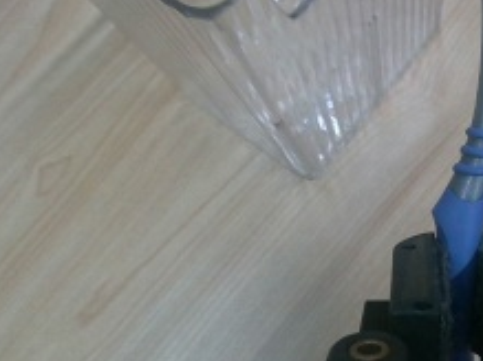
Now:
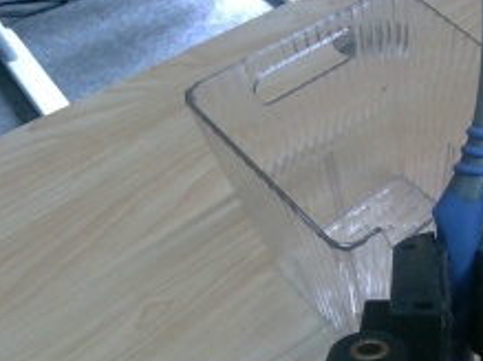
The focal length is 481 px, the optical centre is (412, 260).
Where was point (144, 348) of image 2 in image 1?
[55, 216]
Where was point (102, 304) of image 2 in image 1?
out of view
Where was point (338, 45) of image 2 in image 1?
out of view
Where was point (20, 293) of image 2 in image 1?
out of view
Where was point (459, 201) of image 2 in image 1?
moved
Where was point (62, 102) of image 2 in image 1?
out of view
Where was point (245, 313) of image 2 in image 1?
[161, 156]
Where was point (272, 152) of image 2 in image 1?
out of view
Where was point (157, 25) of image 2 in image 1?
out of view
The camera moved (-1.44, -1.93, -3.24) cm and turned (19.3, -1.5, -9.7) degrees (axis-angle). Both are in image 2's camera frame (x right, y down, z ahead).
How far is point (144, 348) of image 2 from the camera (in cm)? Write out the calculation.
Same point in image 1: (55, 216)
Lens distortion: small
With the camera's turn undone = (55, 216) rotated by (-19.3, 1.5, 9.7) degrees = (71, 320)
Parallax in x = 71 − 144 = -73 px
Pixels from centre = 71 − 412 = -341 px
Depth = (focal length × move right − pixels from centre × move ahead) / parallax = (481 × (-1.44) − (-341) × (-3.24)) / (-73) = (-692.64 − 1104.84) / (-73) = -1797.48 / (-73) = 24.6 cm
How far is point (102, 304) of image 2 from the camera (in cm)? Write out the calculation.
Same point in image 1: out of view, so can't triangulate
Depth ≈ 25.4 cm
